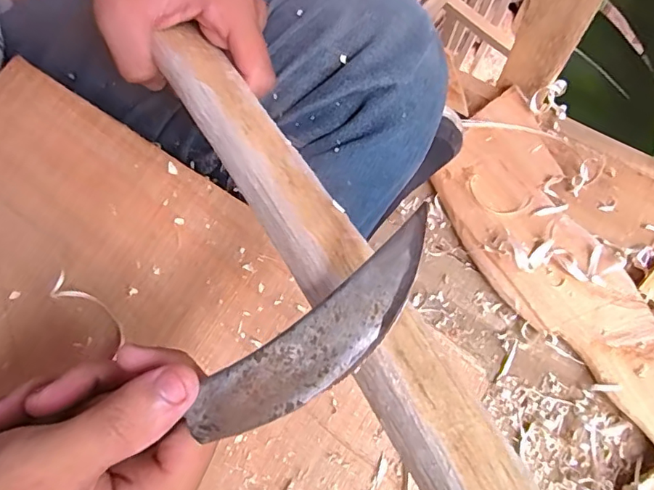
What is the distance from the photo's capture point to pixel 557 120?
50.5 centimetres

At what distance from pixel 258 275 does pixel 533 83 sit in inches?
14.37

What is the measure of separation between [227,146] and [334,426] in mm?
160

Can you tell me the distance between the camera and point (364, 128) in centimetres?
29.3

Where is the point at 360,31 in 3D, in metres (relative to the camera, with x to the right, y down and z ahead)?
(0.019, -0.122, 0.293)

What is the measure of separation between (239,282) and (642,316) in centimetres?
35.7

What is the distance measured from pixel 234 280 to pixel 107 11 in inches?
5.84

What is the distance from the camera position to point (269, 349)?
170 millimetres

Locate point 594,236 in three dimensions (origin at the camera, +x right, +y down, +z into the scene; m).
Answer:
(0.250, -0.008, 0.461)

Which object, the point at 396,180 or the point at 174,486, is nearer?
the point at 174,486

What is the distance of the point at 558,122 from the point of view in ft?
1.658

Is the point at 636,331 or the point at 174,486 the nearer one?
the point at 174,486

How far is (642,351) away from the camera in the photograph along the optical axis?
421mm

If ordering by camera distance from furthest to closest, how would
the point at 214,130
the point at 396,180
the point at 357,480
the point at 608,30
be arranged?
1. the point at 608,30
2. the point at 396,180
3. the point at 357,480
4. the point at 214,130

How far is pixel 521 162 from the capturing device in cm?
48.9

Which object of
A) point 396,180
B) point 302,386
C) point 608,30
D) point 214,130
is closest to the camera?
point 302,386

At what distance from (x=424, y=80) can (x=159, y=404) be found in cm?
22.9

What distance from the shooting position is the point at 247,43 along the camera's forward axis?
27.1cm

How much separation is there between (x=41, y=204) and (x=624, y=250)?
0.465 m

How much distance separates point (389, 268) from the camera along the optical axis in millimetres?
157

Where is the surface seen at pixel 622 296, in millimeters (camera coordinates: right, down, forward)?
(263, 46, 438)

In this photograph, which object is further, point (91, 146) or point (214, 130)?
point (91, 146)

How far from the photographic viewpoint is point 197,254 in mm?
290
